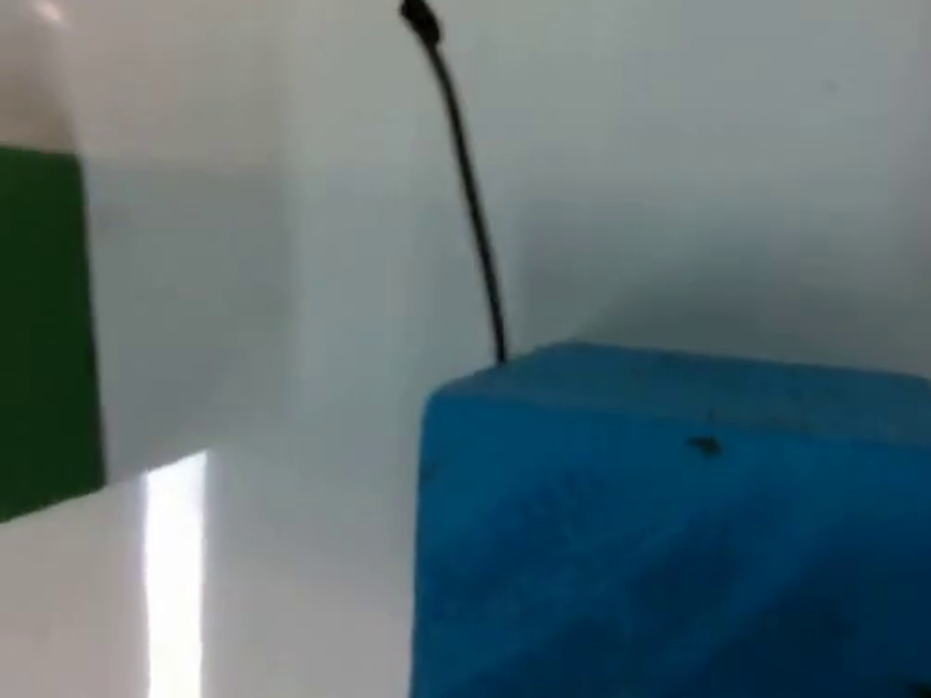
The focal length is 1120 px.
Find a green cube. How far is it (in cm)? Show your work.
Location: (37, 336)
Opposite edges: (52, 152), (52, 504)
Apparent size = 504 − 152 = 352 px
Physical size ≈ 4.8 cm
Distance = focal length × physical size ÷ apparent size = 1120 × 4.8 ÷ 352 = 15.3 cm
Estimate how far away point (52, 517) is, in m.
0.17
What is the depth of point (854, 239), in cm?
14.1
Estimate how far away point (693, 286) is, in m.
0.15
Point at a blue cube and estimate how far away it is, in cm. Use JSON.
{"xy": [685, 558], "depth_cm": 9.6}
